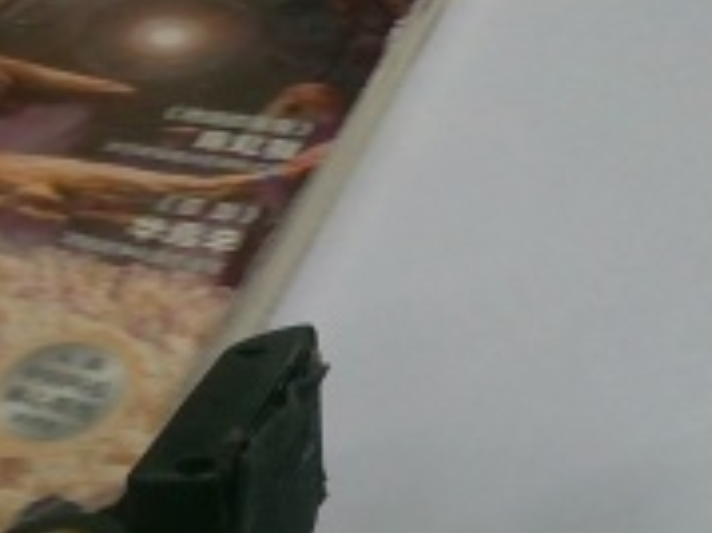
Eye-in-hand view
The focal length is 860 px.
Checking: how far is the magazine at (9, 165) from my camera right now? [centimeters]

About 21.4 cm.

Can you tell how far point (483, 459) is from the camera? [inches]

About 6.4 in.

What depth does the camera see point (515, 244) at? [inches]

About 8.1 in.

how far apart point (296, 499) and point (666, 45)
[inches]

About 9.2 in.

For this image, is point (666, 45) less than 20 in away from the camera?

Yes.

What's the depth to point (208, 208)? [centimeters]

About 20.1 cm.

